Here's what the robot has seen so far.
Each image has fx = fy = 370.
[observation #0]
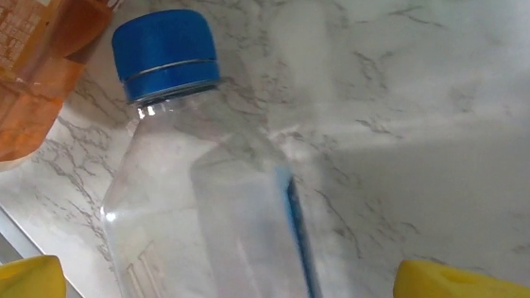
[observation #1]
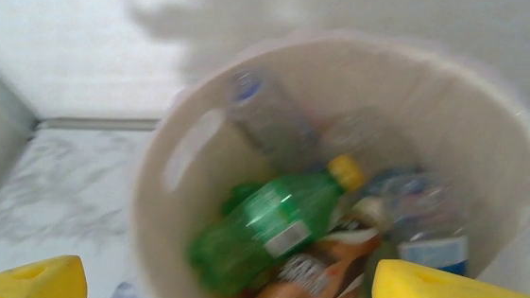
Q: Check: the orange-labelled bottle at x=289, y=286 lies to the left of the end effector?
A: no
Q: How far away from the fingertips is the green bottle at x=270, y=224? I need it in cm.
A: 20.8cm
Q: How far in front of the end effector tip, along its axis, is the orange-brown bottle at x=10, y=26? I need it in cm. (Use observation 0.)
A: 2.6cm
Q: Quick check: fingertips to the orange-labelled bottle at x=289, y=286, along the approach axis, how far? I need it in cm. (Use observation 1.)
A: 12.9cm
